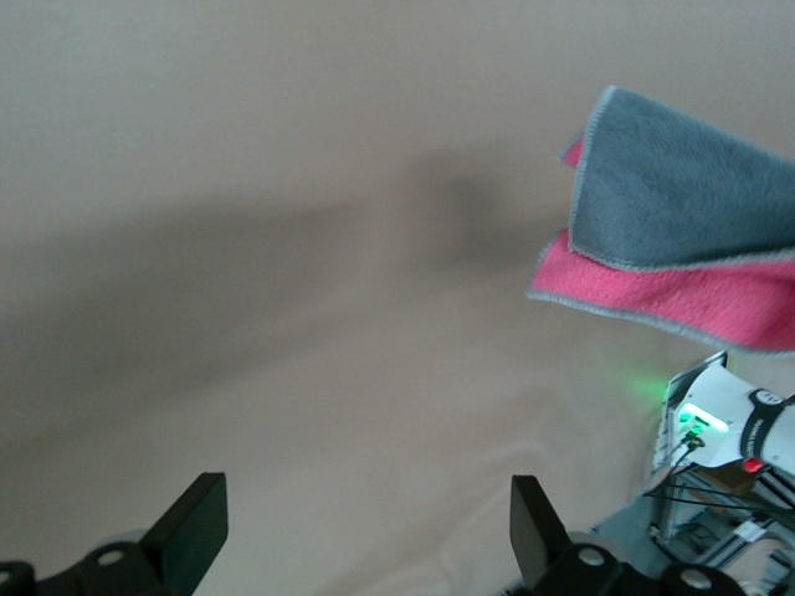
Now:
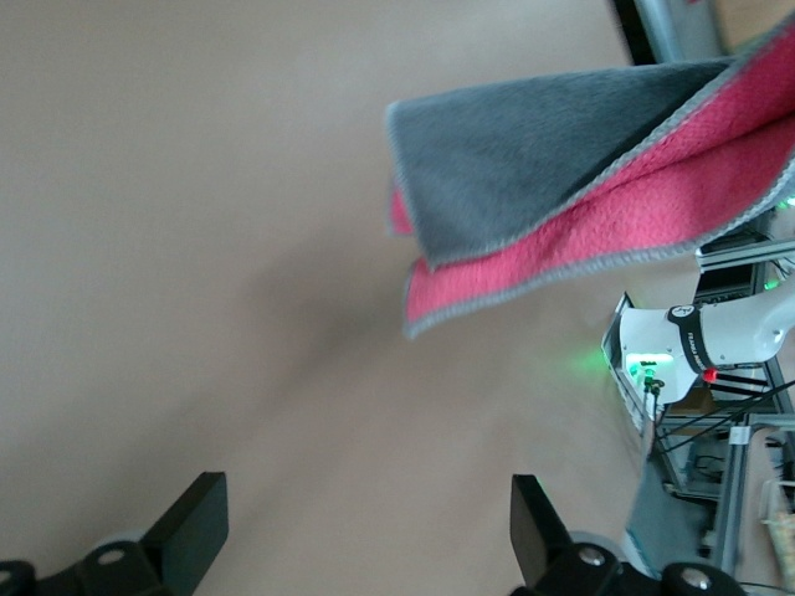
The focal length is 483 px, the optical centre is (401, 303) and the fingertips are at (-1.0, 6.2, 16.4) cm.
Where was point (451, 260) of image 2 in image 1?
[586, 254]
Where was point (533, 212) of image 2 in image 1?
[664, 255]
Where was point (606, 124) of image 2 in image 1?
[763, 219]
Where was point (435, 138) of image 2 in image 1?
[624, 157]
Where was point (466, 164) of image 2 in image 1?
[637, 188]
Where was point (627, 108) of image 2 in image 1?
[785, 218]
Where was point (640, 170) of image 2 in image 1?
[758, 272]
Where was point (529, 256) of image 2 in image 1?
[638, 290]
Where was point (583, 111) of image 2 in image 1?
[752, 200]
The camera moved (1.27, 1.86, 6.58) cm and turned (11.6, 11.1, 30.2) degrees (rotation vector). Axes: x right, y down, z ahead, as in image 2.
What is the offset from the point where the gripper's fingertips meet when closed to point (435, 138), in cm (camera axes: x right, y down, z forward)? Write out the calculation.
In image 1: (624, 157)
Lens distortion: small
Without the rotation = (624, 157) rotated by (-11.6, -11.1, -30.2) degrees = (446, 201)
Parallax in y = 201 − 138 = 63 px
Pixels from centre = 201 − 303 = -102 px
Depth = (focal length × move down − pixels from centre × move ahead) / parallax = (483 × 1.86 − (-102) × 6.58) / 63 = (898.38 − (-671.16)) / 63 = 1569.54 / 63 = 24.9 cm
Right of the camera = (x − centre x) × depth / focal length = (435 − 401) × 24.9 / 483 = 1.8 cm
Down from the camera = (y − centre y) × depth / focal length = (138 − 303) × 24.9 / 483 = -8.5 cm
Offset = (right, down, depth) − fingertips = (1.8, -8.5, 24.9) − (-1.0, 6.2, 16.4) = (2.8, -14.7, 8.5) cm
Is that point where the fingertips would close? no
